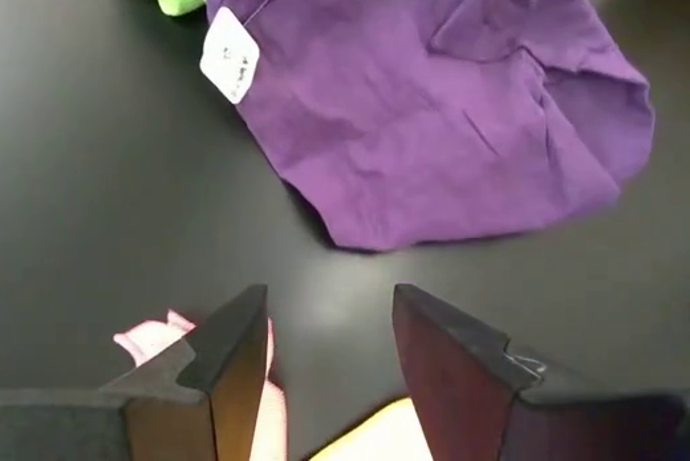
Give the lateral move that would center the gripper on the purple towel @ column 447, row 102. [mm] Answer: It's 75 millimeters right.
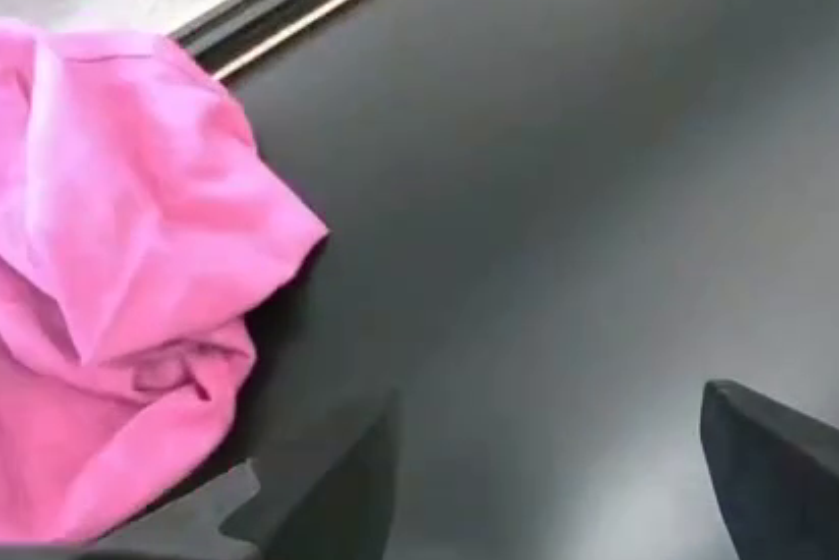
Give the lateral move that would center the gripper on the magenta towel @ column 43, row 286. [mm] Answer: It's 174 millimeters left.
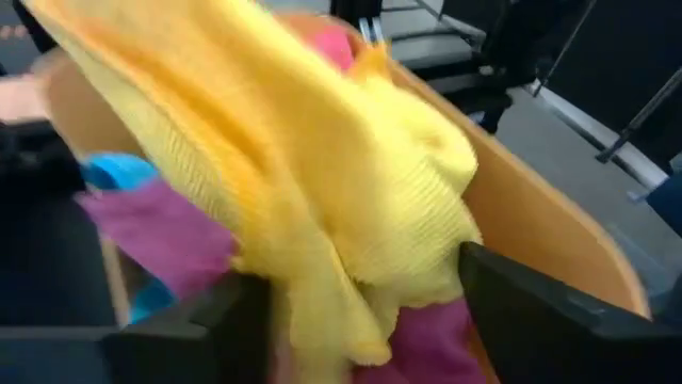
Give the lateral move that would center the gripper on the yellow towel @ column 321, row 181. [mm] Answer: It's 16 millimeters left.
